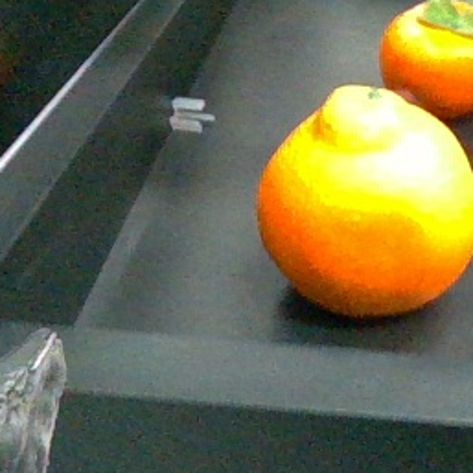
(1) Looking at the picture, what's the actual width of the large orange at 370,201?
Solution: 0.088 meters.
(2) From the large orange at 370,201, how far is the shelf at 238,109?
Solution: 0.262 meters.
